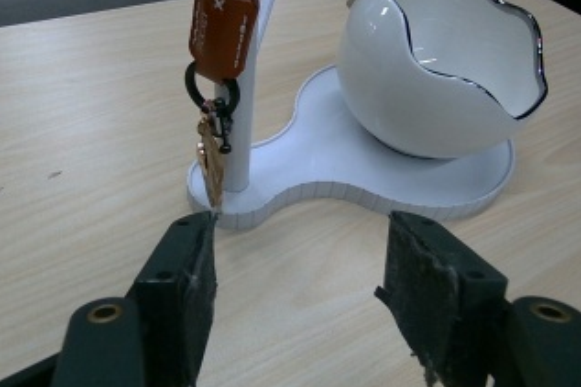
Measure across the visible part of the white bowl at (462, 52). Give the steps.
Real size ≈ 13.4 cm
Opposite edges: (338, 75), (543, 75)
Apparent size = 543 - 338 = 205 px
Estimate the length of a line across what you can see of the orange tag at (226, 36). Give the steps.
Real size ≈ 2.4 cm
Opposite edges: (190, 32), (250, 40)
Apparent size = √((250 - 190)² + (40 - 32)²) = 61 px
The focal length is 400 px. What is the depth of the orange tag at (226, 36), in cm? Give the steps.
Depth = focal length · real size / apparent size = 400 · 2.4 / 61 = 15.7 cm
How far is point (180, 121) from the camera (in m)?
0.299
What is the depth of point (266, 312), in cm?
21.1
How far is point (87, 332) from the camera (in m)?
0.064
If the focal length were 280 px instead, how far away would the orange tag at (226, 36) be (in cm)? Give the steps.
Depth = focal length · real size / apparent size = 280 · 2.4 / 61 = 11.0 cm
